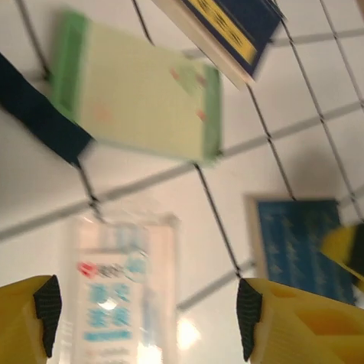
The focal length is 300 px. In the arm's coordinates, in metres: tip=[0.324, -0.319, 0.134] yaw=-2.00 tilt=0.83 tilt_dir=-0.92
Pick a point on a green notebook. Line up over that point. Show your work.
Green notebook: at (138, 96)
Spot straight below the gripper: (63, 274)
Offset right in the picture ≈ 0.044 m
Offset up in the picture ≈ 0.131 m
Picture right, in the arm's axes = (cos(yaw), sin(yaw)) = (cos(-2.00), sin(-2.00)) = (-0.416, -0.909)
Picture up, in the arm's axes = (-sin(yaw), cos(yaw)) = (0.909, -0.416)
Move = offset right × picture right + offset up × picture up = 0.044 × (-0.416, -0.909) + 0.131 × (0.909, -0.416) = (0.101, -0.094) m
Target = tip + move = (0.324, -0.319) + (0.101, -0.094) = (0.425, -0.413) m
Distance to move = √(0.101² + (-0.094)²) = 0.138 m
Already lined up (within 0.02 m)? 0.138 ≥ 0.02, so no
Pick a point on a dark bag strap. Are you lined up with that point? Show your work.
Dark bag strap: at (0, 96)
Spot straight below the gripper: (63, 274)
Offset right in the picture ≈ -0.051 m
Offset up in the picture ≈ 0.113 m
Picture right, in the arm's axes = (cos(yaw), sin(yaw)) = (cos(-2.00), sin(-2.00)) = (-0.416, -0.909)
Picture up, in the arm's axes = (-sin(yaw), cos(yaw)) = (0.909, -0.416)
Move = offset right × picture right + offset up × picture up = -0.051 × (-0.416, -0.909) + 0.113 × (0.909, -0.416) = (0.124, -0.001) m
Target = tip + move = (0.324, -0.319) + (0.124, -0.001) = (0.448, -0.320) m
Distance to move = √(0.124² + (-0.001)²) = 0.124 m
Lined up (within 0.02 m)? 0.124 ≥ 0.02, so no
